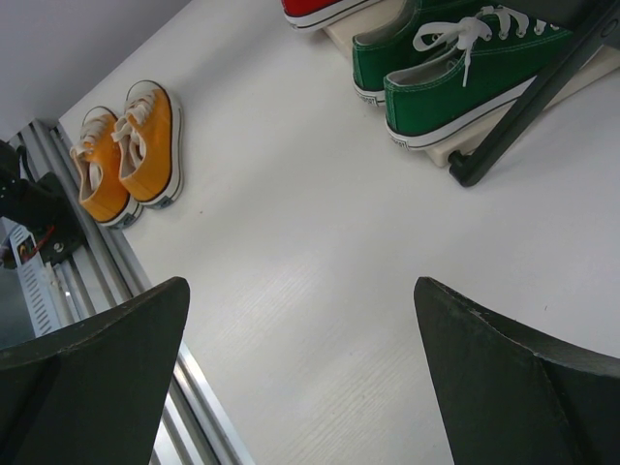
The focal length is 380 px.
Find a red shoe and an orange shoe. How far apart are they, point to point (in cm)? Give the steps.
Red shoe: at (306, 15), depth ≈ 50.7 cm
Orange shoe: at (147, 135), depth ≈ 51.5 cm
Offset across the image ≈ 26.9 cm
Depth offset = 51.5 - 50.7 = 0.8 cm
Straight-line distance = √(offset across the image² + depth offset²) = √(26.9² + 0.8²) = 26.9 cm
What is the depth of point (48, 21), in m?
0.691
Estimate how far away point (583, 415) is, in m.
0.060
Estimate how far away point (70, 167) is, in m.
0.678
